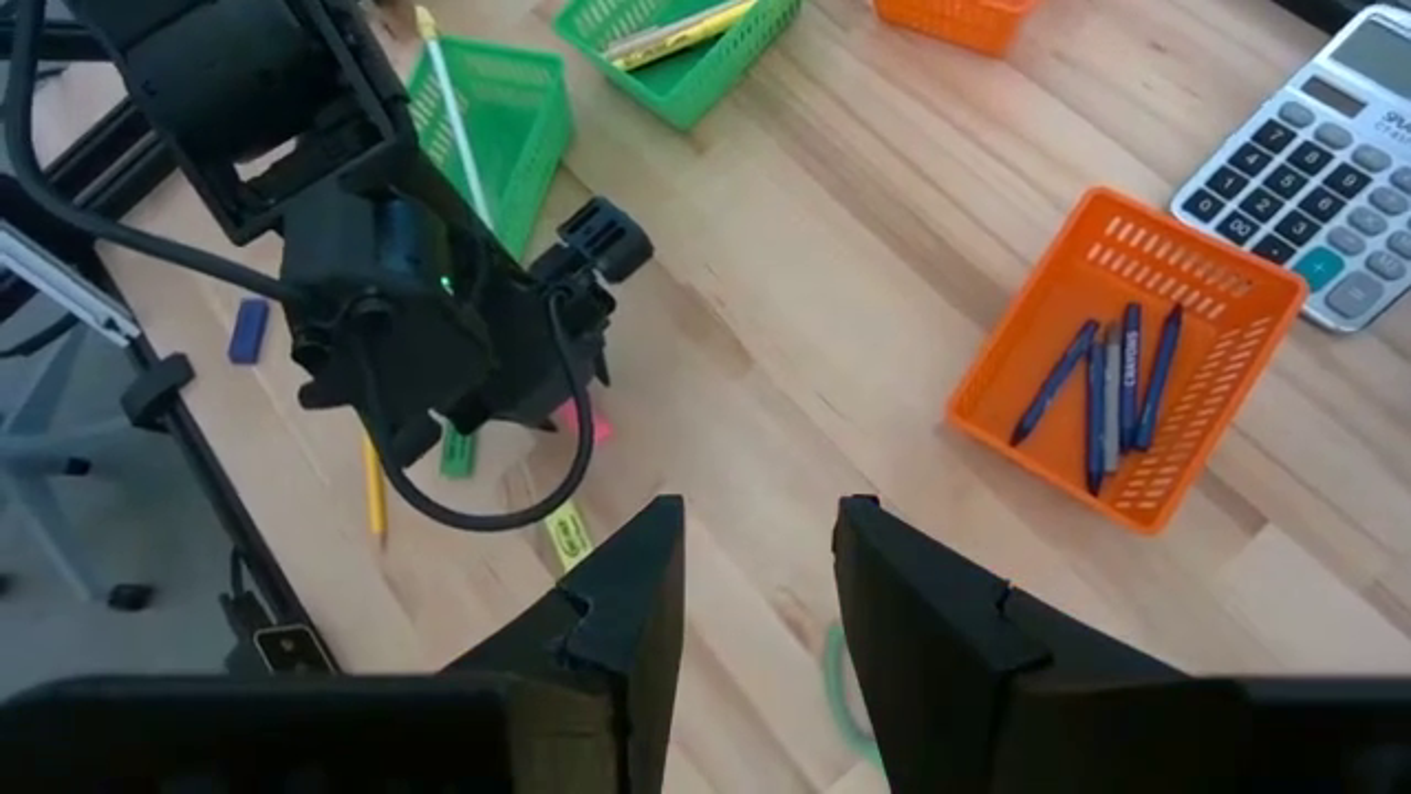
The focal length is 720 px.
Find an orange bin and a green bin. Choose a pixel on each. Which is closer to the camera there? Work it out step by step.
Orange bin: at (1125, 254), depth ~ 40.1 cm
Green bin: at (684, 84), depth ~ 45.7 cm
Depths: 40.1 < 45.7
Closer: orange bin
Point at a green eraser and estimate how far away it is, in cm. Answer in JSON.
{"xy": [464, 464], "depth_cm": 47.2}
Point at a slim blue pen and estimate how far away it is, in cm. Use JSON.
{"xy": [1081, 342], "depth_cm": 40.8}
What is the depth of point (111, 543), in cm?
151.8
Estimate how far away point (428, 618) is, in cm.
45.8
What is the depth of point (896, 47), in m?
0.49
